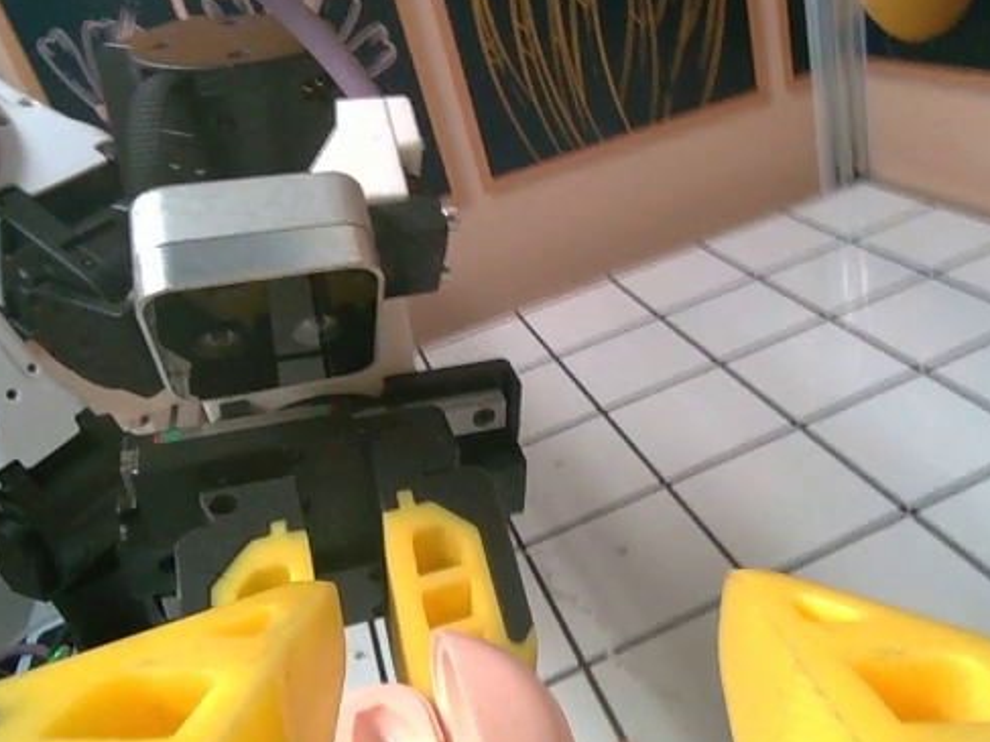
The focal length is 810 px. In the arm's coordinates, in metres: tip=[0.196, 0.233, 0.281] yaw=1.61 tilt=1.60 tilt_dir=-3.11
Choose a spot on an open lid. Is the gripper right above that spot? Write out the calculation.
Open lid: pixel (499, 720)
Where the gripper would land: below the picture
Gap right in the picture ≈ -0.012 m
Gap up in the picture ≈ 0.016 m
Picture right, in the arm's axes = (cos(yaw), sin(yaw)) = (cos(1.61), sin(1.61)) = (-0.039, 0.999)
Picture up, in the arm's axes = (-sin(yaw), cos(yaw)) = (-0.999, -0.039)
Move = gap right * picture right + gap up * picture up = -0.012 * (-0.039, 0.999) + 0.016 * (-0.999, -0.039) = (-0.016, -0.013) m
Target = tip + move = (0.196, 0.233) + (-0.016, -0.013) = (0.180, 0.220) m
Distance to move = sqrt((-0.016)^2 + (-0.013)^2) = 0.021 m
Lined up (within 0.02 m)? 0.021 >= 0.02, so no
